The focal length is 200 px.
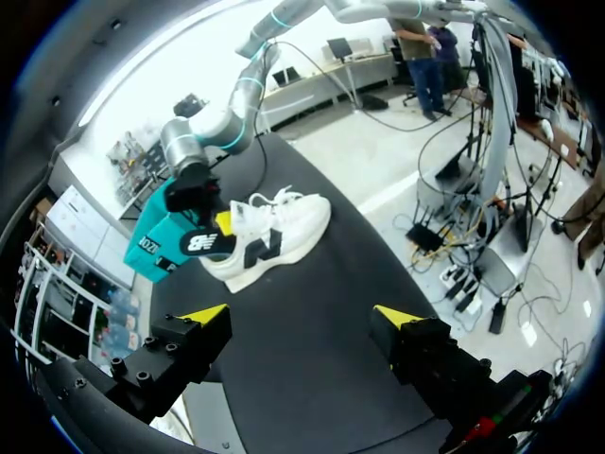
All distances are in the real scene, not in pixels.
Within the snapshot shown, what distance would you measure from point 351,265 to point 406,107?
9.564ft

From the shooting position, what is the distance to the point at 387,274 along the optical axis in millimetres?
307

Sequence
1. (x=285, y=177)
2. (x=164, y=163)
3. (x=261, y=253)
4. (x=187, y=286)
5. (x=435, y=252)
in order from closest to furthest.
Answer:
1. (x=261, y=253)
2. (x=187, y=286)
3. (x=285, y=177)
4. (x=435, y=252)
5. (x=164, y=163)

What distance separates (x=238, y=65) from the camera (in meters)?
2.06

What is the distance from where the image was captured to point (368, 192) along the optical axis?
147.6 centimetres

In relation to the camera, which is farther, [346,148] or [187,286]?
[346,148]

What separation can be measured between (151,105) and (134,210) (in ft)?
6.46

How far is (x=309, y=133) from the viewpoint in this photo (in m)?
2.54

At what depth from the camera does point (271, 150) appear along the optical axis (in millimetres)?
785

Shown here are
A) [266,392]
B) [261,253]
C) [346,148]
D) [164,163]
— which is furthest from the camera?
[164,163]

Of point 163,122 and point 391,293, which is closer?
point 391,293

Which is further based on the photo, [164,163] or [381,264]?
[164,163]

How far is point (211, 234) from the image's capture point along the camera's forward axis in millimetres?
347

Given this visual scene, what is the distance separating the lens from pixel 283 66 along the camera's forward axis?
2.15 m

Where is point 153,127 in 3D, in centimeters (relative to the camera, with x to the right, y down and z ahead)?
(-222.4, -157.5, 207.0)

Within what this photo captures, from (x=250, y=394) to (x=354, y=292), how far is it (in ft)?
0.86

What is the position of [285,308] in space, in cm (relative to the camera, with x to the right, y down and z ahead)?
(-3.0, 13.9, 34.3)

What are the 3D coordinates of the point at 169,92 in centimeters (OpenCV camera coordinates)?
(-193.3, -204.7, 189.2)

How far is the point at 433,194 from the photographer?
2.812ft

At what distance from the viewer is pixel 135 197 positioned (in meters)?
2.46

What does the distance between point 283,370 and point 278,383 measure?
0.03 meters

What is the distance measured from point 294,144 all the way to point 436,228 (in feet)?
6.96

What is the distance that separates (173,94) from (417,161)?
10.678 ft
